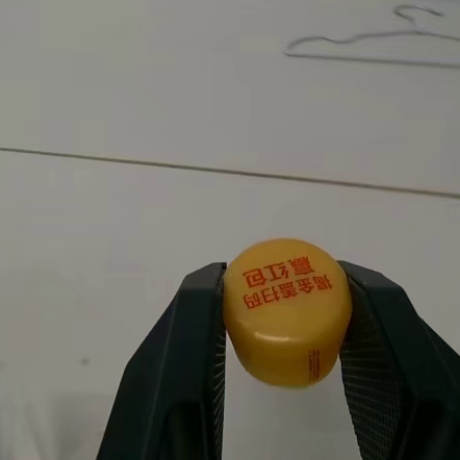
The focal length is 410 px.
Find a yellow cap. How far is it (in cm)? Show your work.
Location: (287, 298)
Edges: (285, 385), (289, 239)
Span in the image = sqrt((289 - 285)^2 + (385 - 239)^2) = 146 px
Actual span: about 3.0 cm
Distance from the camera = focal length * actual span / span in the image = 410 * 3.0 / 146 = 8.4 cm
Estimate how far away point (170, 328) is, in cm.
6.9
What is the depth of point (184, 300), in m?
0.075
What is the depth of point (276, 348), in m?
0.074
